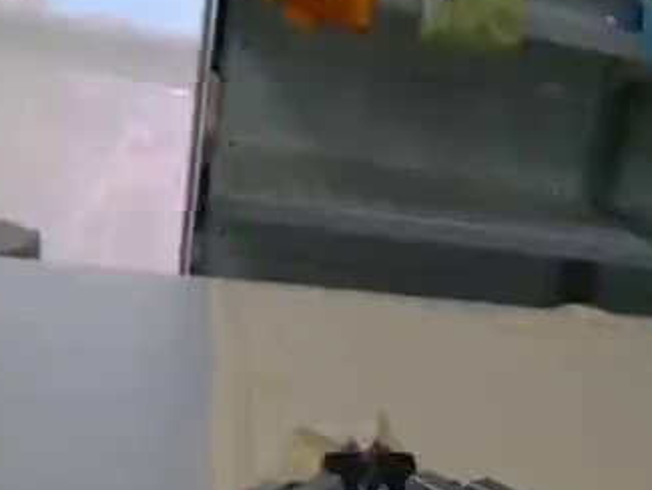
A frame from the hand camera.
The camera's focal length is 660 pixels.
In this picture, how far from the camera is the spot at pixel x=426, y=229? [inches]
Answer:
45
distance camera the spot at pixel x=370, y=296
[inches]
Answer:
23
The spot at pixel x=185, y=402 is how far from the camera? [inches]
Answer:
14
Distance of the spot at pixel x=83, y=282 from the lens? [inches]
Answer:
20
how far apart the spot at pixel x=648, y=115 and the spot at pixel x=93, y=207
[inches]
Answer:
53
The spot at pixel x=17, y=324 is how far from the camera? [inches]
Answer:
17
i need the depth for the spot at pixel x=93, y=207
[inches]
Answer:
65
